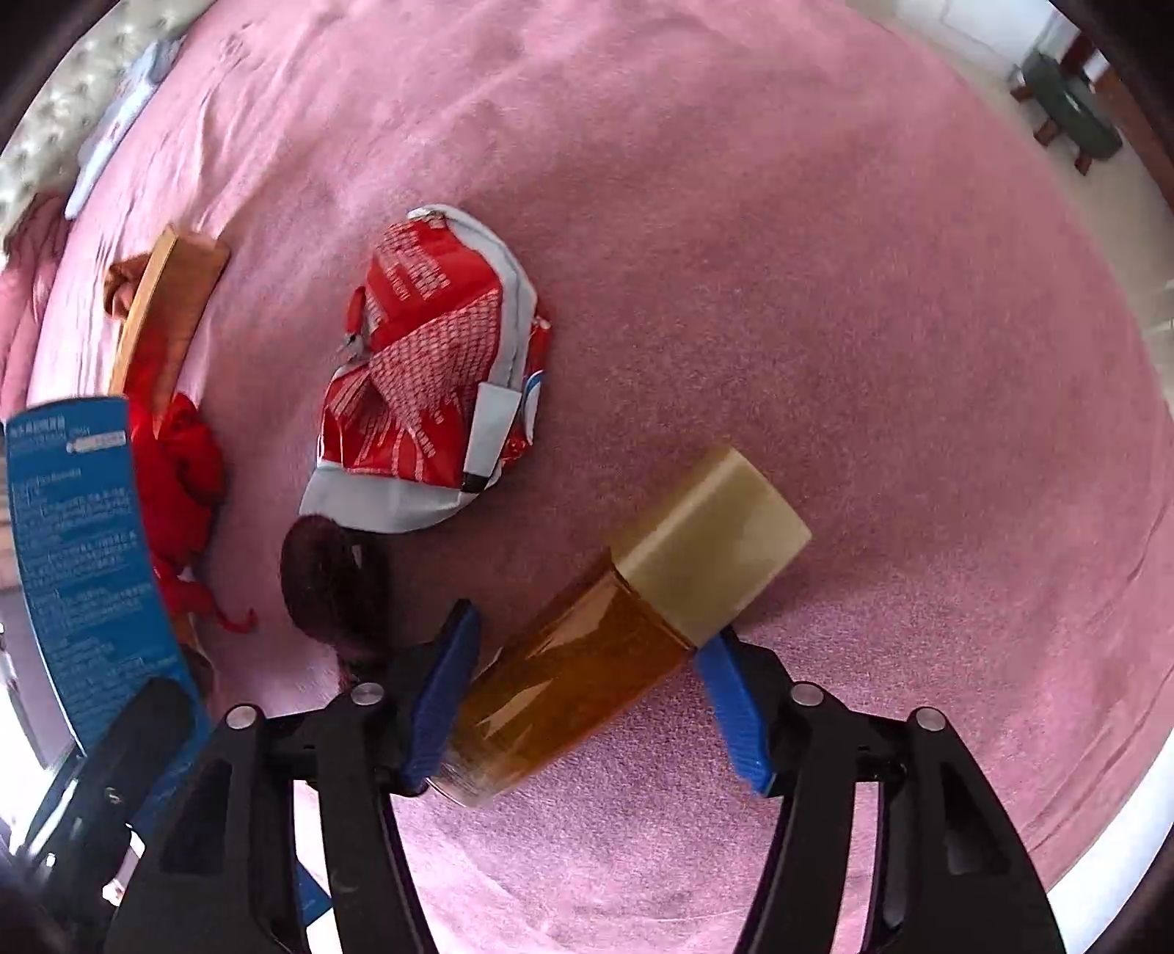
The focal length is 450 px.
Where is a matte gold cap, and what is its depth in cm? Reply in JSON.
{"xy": [703, 551], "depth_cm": 8.4}
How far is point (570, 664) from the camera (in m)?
0.090
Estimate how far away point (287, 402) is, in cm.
13.6
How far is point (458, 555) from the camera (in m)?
0.121
